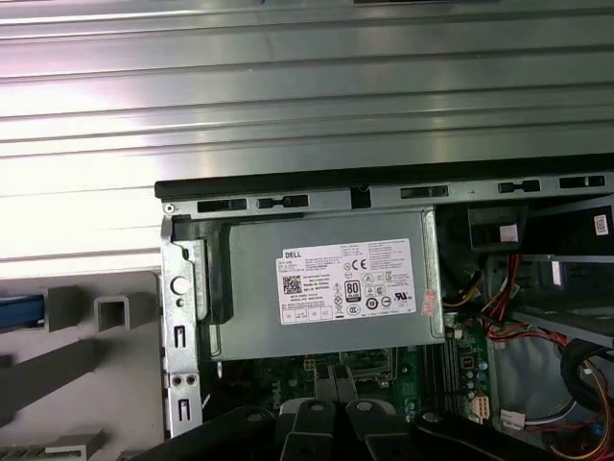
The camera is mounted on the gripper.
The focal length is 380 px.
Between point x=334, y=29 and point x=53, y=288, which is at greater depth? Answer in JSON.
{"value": "point x=334, y=29"}

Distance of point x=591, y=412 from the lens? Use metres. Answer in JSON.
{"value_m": 0.35}

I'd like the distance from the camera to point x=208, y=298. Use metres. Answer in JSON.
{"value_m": 0.20}

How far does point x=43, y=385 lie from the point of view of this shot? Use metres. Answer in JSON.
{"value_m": 0.28}

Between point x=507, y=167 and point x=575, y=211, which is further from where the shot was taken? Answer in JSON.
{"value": "point x=575, y=211"}

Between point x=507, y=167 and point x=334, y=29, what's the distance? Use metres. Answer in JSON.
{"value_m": 0.26}

